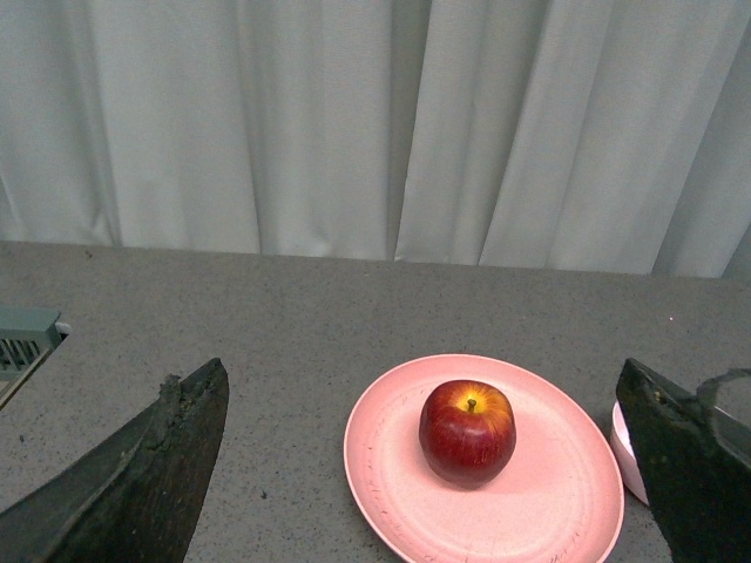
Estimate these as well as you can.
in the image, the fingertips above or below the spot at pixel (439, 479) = Above.
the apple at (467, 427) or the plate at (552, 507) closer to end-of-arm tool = The apple.
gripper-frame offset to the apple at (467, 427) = 2.3 inches right / 7.8 inches down / 6.8 inches forward.
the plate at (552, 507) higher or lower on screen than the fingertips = Lower.
